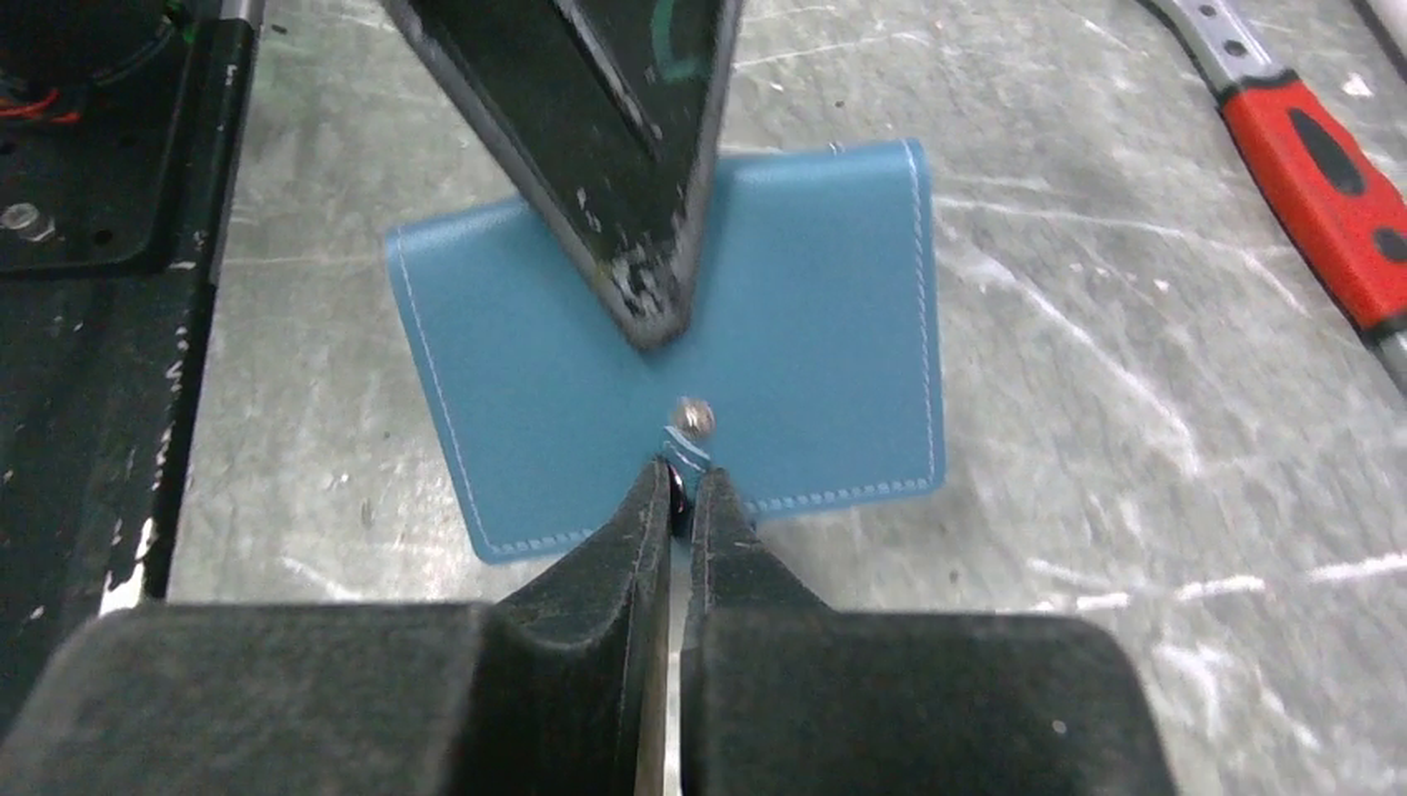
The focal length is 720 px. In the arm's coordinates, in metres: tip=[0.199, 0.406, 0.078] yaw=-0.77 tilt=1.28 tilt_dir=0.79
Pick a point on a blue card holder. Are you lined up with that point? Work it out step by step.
Blue card holder: at (803, 355)
Spot straight below the gripper: (694, 550)
Gap right in the image ≈ 0.023 m
Gap up in the image ≈ 0.021 m
Image right, in the arm's axes = (cos(yaw), sin(yaw)) = (cos(-0.77), sin(-0.77)) = (0.718, -0.696)
Image up, in the arm's axes = (-sin(yaw), cos(yaw)) = (0.696, 0.718)
Move = gap right · image right + gap up · image up = 0.023 · (0.718, -0.696) + 0.021 · (0.696, 0.718) = (0.031, -0.001) m
Target = tip + move = (0.199, 0.406) + (0.031, -0.001) = (0.230, 0.405) m
Distance to move = √(0.031² + (-0.001)²) = 0.031 m
Lined up (within 0.02 m)? 0.031 ≥ 0.02, so no
